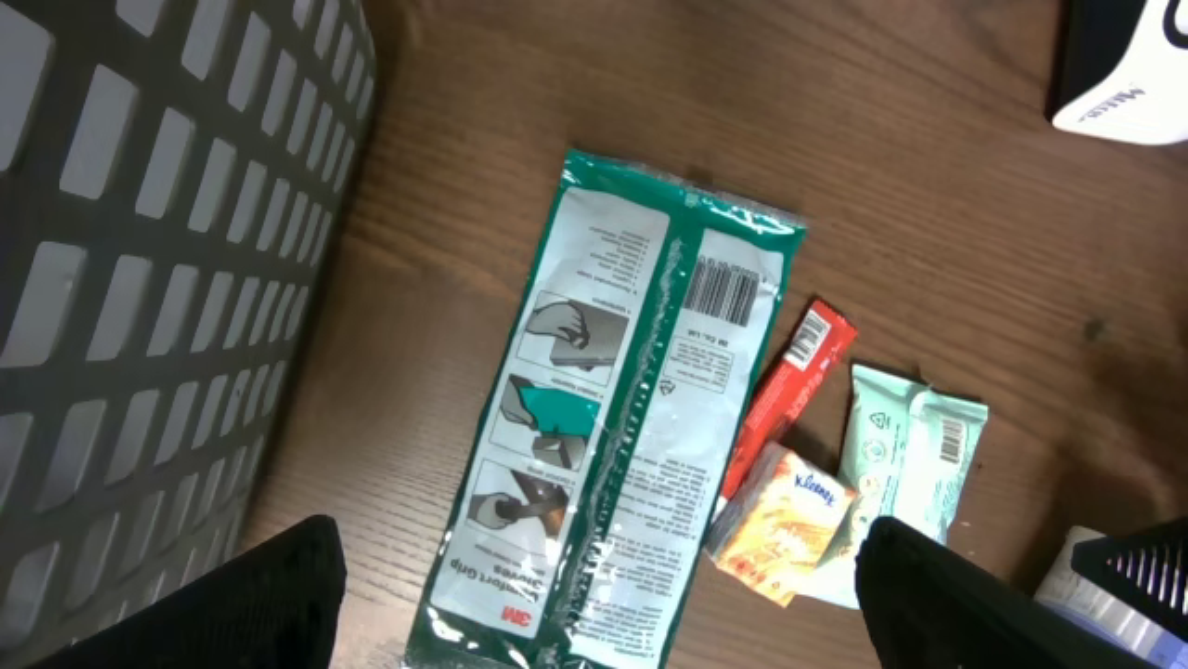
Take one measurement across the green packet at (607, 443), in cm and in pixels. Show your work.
Real size ≈ 13.1 cm
Opposite edges: (487, 404), (720, 480)
Size in pixels = √((720 - 487)² + (480 - 404)²) = 245 px
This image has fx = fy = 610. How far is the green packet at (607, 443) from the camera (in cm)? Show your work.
Distance from the camera = focal length × real size / size in pixels = 610 × 13.1 / 245 = 32.6 cm
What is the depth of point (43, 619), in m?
0.150
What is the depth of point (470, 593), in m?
0.321
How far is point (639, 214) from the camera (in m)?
0.329
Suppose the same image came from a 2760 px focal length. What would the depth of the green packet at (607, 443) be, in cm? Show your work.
Distance from the camera = focal length × real size / size in pixels = 2760 × 13.1 / 245 = 147.6 cm
